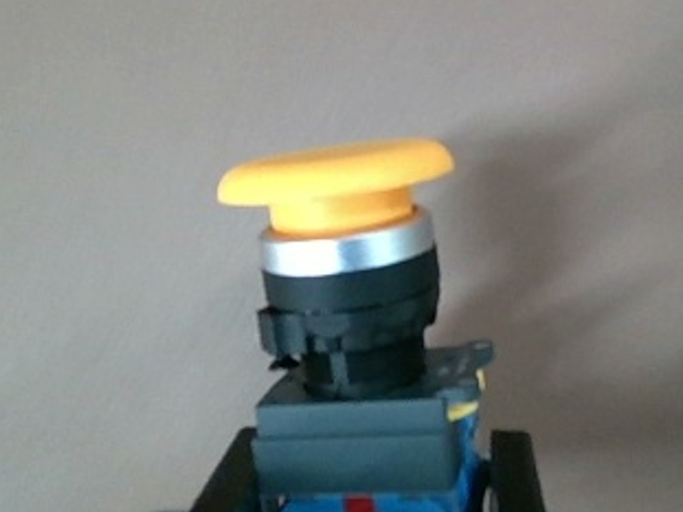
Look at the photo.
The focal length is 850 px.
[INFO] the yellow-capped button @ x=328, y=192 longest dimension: 0.032 m
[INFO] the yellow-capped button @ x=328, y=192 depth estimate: 0.130 m
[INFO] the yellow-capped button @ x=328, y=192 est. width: 0.014 m
